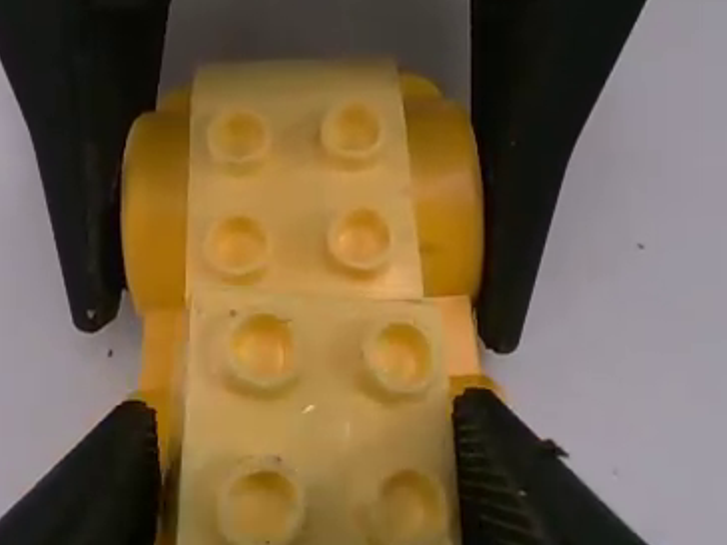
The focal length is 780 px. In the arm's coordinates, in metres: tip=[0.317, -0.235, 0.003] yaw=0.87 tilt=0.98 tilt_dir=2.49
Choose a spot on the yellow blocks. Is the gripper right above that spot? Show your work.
Yellow blocks: pixel (330, 430)
Going straight down, the gripper lands at: (306, 440)
Error right in the picture ≈ 0.003 m
Error up in the picture ≈ 0.001 m
Picture right, in the arm's axes = (cos(yaw), sin(yaw)) = (cos(0.87), sin(0.87)) = (0.645, 0.764)
Picture up, in the arm's axes = (-sin(yaw), cos(yaw)) = (-0.764, 0.645)
Move = error right × picture right + error up × picture up = 0.003 × (0.645, 0.764) + 0.001 × (-0.764, 0.645) = (0.001, 0.003) m
Target = tip + move = (0.317, -0.235) + (0.001, 0.003) = (0.318, -0.232) m
Length of the move = √(0.001² + 0.003²) = 0.003 m
Lined up (within 0.02 m)? 0.003 < 0.02, so yes
